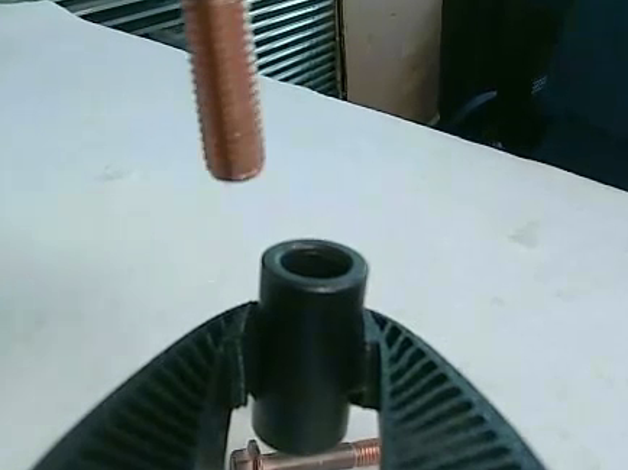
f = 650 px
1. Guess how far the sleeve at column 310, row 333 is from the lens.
12.6 cm
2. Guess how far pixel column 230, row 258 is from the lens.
35.1 cm
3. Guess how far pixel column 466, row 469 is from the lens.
9.0 cm
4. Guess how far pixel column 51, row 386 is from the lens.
27.3 cm
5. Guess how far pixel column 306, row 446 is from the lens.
13.8 cm
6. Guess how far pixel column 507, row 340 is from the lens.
30.9 cm
